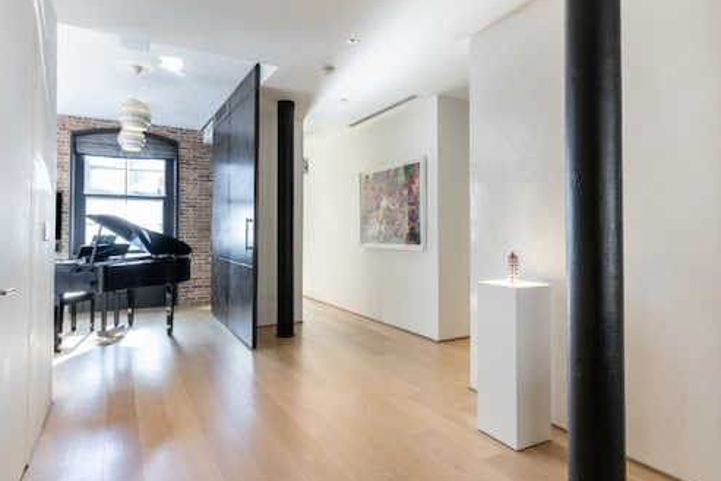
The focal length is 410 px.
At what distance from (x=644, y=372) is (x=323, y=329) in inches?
147

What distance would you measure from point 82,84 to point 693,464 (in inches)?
256

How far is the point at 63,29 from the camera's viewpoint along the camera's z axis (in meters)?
3.48

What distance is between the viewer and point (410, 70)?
13.5 ft

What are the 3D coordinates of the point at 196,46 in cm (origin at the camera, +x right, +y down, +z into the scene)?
(-146, -172, 352)

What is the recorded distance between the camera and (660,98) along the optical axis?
7.48 feet

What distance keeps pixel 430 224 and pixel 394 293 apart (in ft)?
3.88

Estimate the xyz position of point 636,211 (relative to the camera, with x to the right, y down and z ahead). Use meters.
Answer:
(1.55, -0.17, 2.39)

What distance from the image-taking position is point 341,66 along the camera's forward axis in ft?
13.3

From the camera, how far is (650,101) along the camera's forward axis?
2319mm

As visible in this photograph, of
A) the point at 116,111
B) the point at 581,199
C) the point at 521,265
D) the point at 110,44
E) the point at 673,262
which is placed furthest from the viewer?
the point at 116,111

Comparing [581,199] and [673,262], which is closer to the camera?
[581,199]

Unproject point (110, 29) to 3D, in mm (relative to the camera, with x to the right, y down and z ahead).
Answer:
(-2027, -1703, 3170)

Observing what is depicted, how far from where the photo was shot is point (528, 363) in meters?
2.56

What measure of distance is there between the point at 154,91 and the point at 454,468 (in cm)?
526

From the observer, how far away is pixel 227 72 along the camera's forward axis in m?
4.50

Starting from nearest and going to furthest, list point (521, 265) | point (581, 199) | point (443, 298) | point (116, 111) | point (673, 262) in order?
point (581, 199), point (673, 262), point (521, 265), point (443, 298), point (116, 111)

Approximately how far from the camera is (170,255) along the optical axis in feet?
16.7

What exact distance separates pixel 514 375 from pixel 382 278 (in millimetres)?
3390

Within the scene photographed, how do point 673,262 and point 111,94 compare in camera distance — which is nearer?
point 673,262

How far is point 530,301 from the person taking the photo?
8.44 feet

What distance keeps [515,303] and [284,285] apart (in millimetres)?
3225

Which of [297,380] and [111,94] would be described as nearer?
[297,380]
